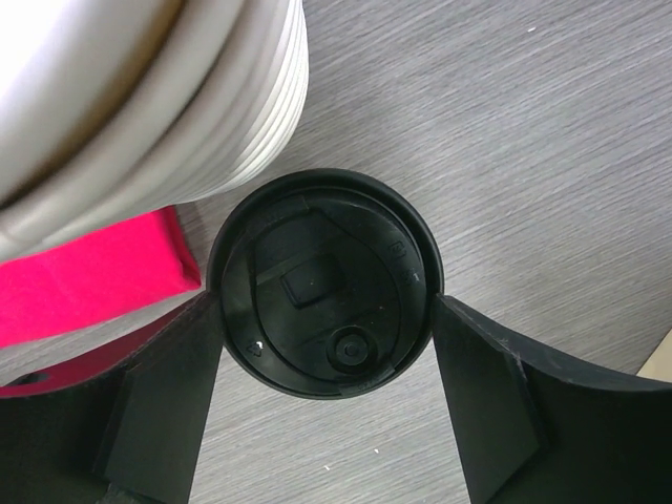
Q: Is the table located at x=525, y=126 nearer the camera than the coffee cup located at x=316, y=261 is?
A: nope
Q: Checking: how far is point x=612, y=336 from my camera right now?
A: 0.25 metres
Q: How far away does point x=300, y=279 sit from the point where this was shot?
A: 0.15 metres
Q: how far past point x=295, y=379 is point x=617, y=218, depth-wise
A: 0.09 metres
